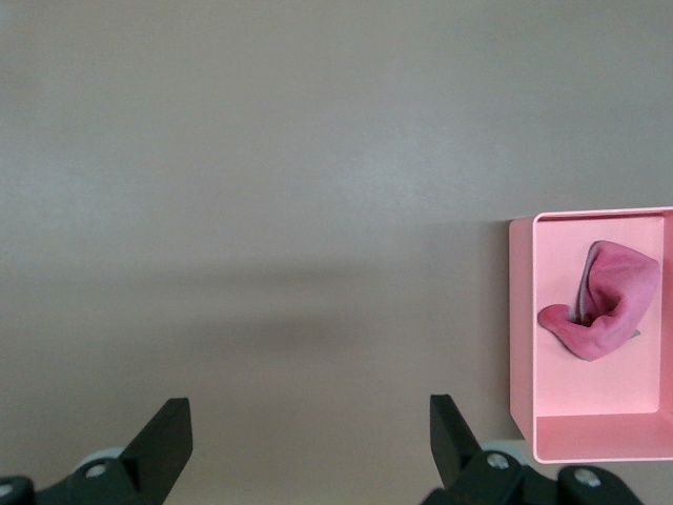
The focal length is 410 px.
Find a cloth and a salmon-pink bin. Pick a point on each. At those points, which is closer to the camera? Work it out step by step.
Cloth: pixel (620, 278), depth ≈ 53.7 cm
Salmon-pink bin: pixel (604, 409), depth ≈ 60.5 cm
Compare the depths: 53.7 < 60.5
Closer: cloth
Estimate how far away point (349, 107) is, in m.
0.58
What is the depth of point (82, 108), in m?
0.59
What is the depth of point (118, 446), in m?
0.64
